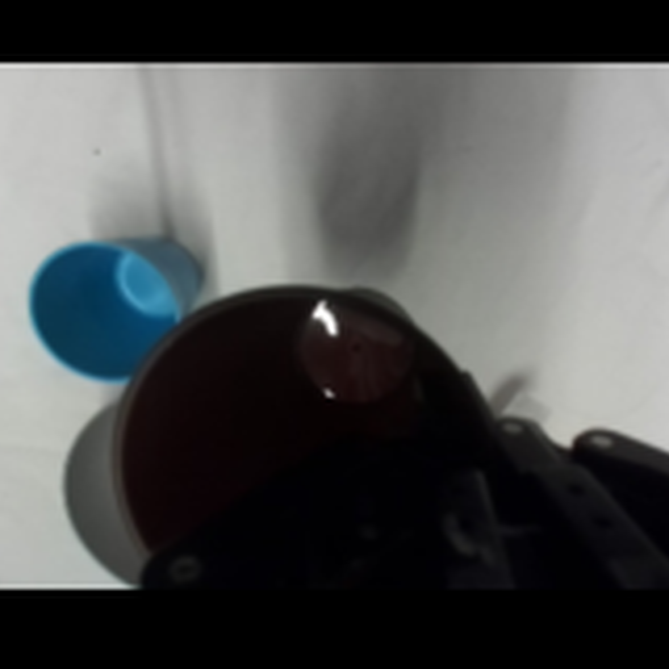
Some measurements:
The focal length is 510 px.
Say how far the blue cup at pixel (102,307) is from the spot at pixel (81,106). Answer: Just about 12.3 cm.
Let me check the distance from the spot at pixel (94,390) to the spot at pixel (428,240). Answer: Close to 26.5 cm.
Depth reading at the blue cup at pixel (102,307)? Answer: Estimated at 33.3 cm.
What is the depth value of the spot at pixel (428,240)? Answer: Close to 33.1 cm.
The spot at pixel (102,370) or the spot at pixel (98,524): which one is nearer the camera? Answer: Pretty sure it's the spot at pixel (102,370).
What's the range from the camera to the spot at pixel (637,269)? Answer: 33.0 cm.
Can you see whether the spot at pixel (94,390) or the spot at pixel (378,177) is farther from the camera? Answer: That would be the spot at pixel (94,390).
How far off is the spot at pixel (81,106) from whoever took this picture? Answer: 31.6 cm or so.
